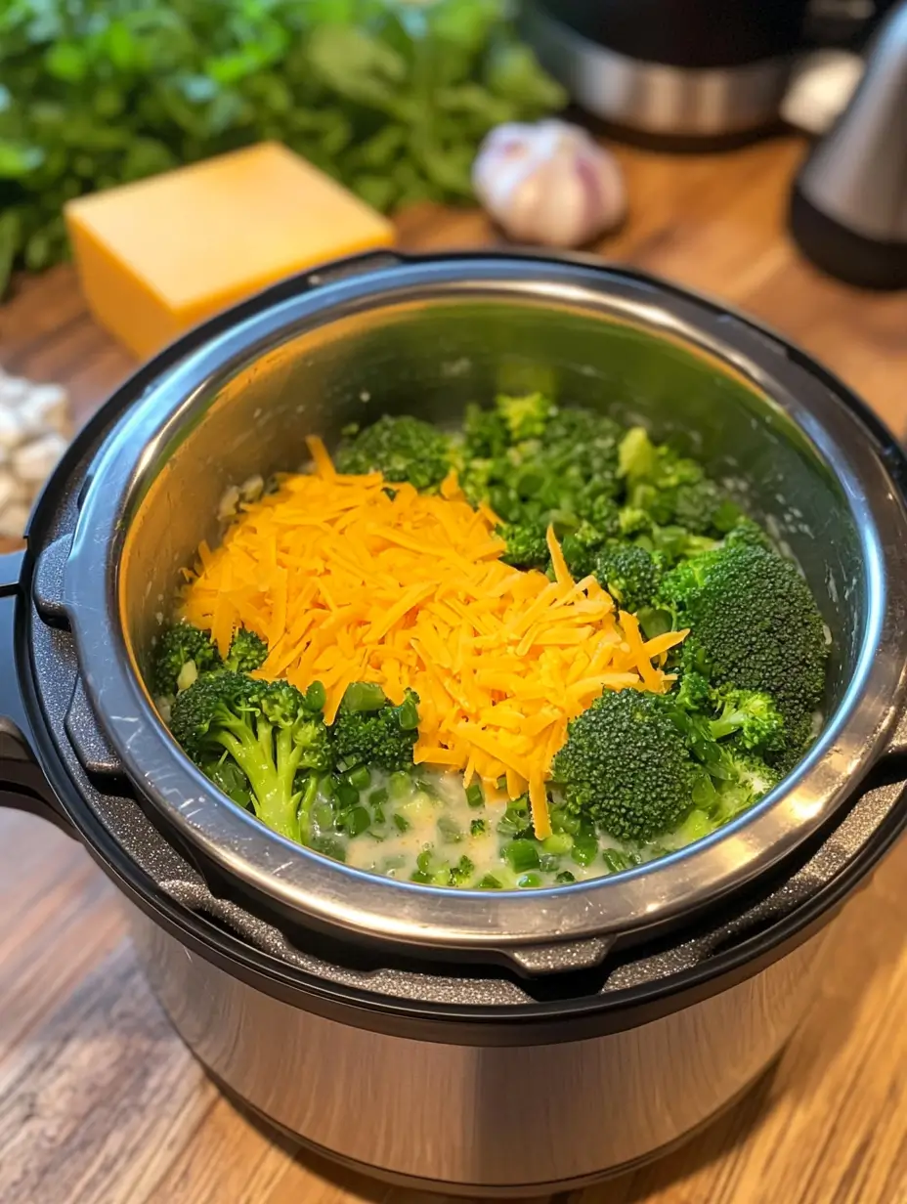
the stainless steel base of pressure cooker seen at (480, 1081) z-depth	22in
